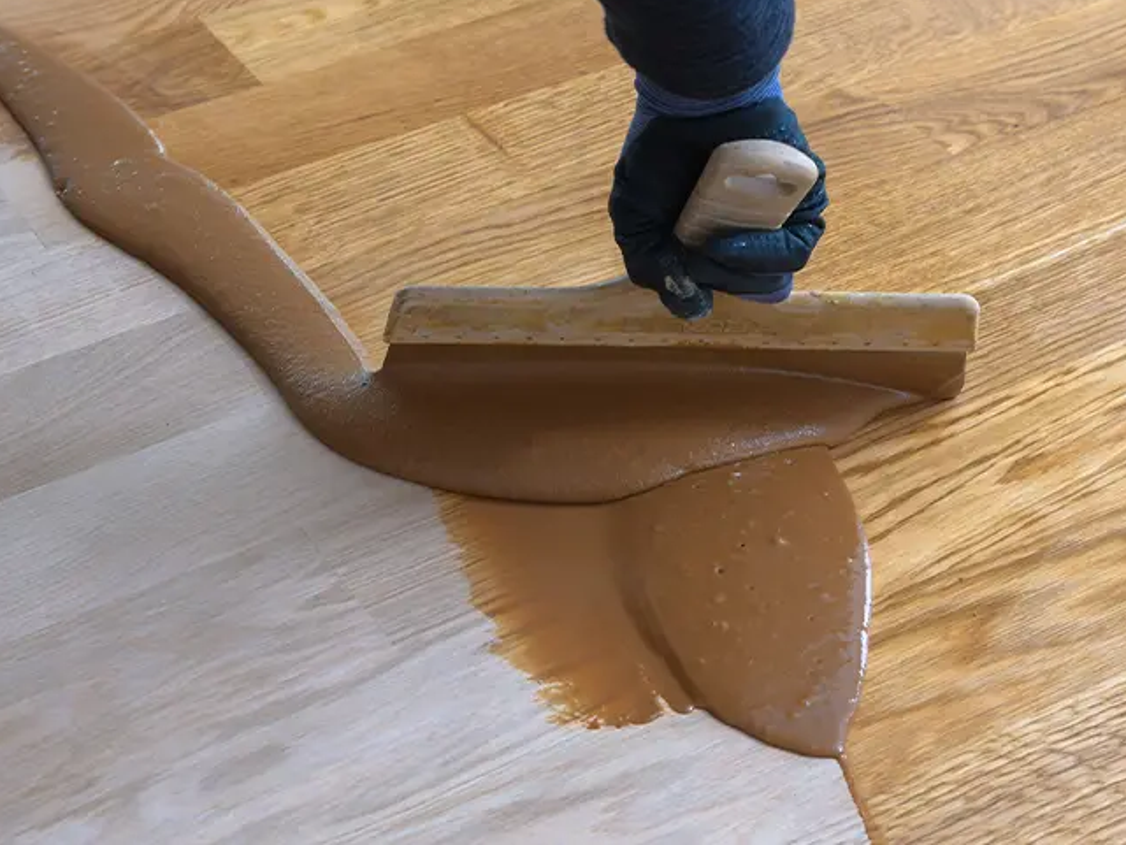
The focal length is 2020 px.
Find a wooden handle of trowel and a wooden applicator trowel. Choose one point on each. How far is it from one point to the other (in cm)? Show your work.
Wooden handle of trowel: pixel (745, 190), depth: about 109.8 cm
Wooden applicator trowel: pixel (731, 322), depth: about 123.2 cm
Gap in the image plane: about 6.7 cm
Depth gap = 123.2 - 109.8 = 13.4 cm
Straight-line distance = sqrt(gap in the image plane^2 + depth gap^2) = sqrt(6.7^2 + 13.4^2) = 15.0 cm
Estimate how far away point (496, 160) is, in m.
1.491
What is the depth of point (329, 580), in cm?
121.2
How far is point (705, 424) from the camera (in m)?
1.257
